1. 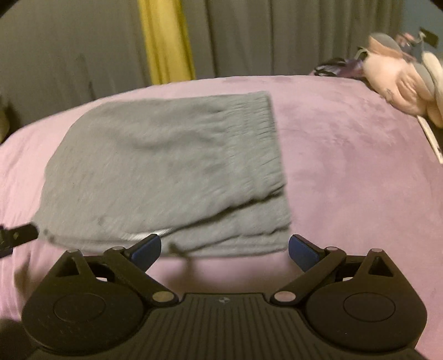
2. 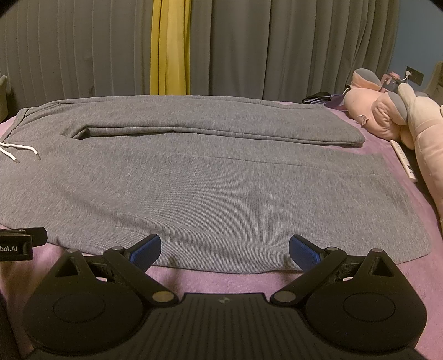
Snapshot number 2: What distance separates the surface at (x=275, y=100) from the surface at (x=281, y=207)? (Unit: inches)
44.8 inches.
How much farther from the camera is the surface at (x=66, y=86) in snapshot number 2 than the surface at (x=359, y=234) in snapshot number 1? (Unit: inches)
27.5 inches.
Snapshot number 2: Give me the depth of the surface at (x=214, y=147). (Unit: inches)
13.1 inches.
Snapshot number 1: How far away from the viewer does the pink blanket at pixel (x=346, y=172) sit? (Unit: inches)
9.6 inches.
